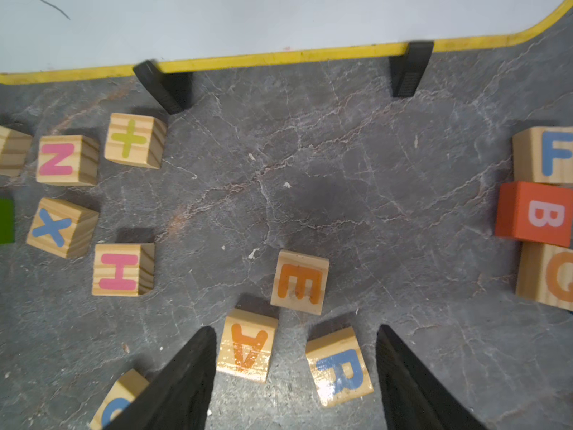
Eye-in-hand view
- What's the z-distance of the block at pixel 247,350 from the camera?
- 6 inches
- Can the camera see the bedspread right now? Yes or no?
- no
